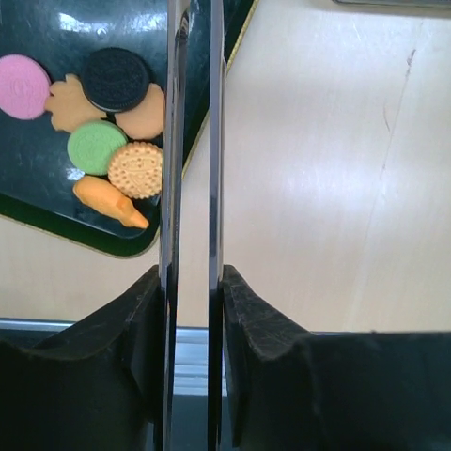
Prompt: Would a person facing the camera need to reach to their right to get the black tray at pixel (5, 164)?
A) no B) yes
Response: B

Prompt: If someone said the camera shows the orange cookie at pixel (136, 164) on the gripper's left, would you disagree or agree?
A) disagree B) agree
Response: B

